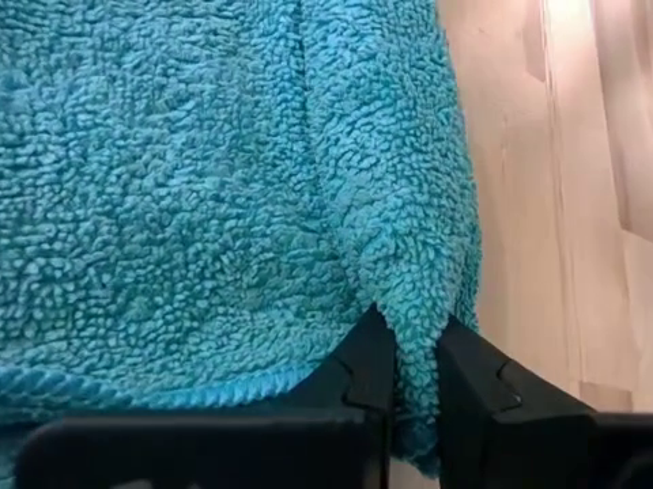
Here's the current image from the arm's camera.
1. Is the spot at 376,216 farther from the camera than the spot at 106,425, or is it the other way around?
The spot at 376,216 is further.
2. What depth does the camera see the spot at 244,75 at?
Looks like 11.1cm.
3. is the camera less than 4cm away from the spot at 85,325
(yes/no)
no
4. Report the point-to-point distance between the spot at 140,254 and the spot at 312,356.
Roughly 4.2cm.
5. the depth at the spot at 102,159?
It's about 9.4cm away.
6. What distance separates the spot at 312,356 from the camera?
The camera is 10.0cm from the spot at 312,356.
